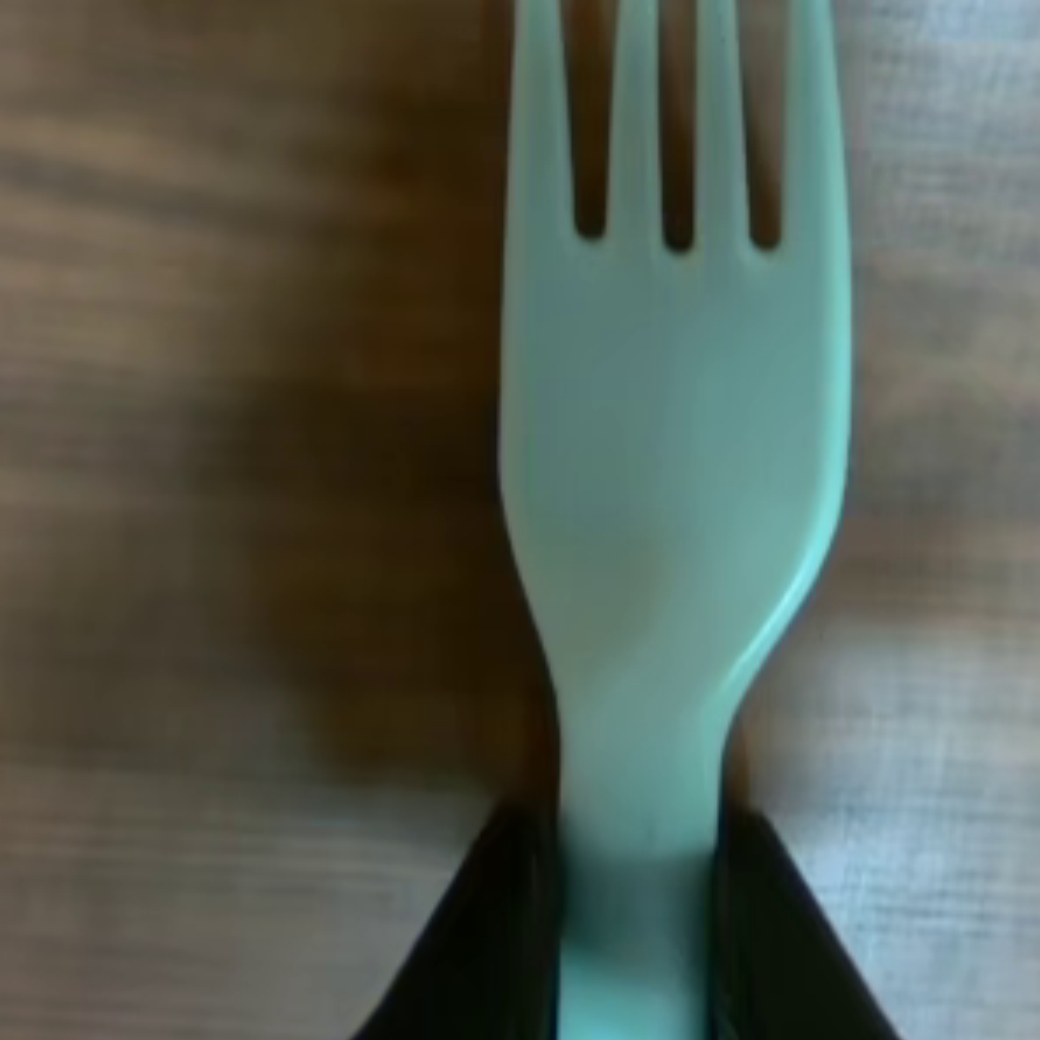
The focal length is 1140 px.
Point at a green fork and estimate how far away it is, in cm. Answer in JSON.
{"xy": [674, 348], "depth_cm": 8.1}
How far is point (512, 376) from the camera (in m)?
0.08
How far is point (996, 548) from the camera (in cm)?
9.0
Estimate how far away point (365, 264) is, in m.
0.08
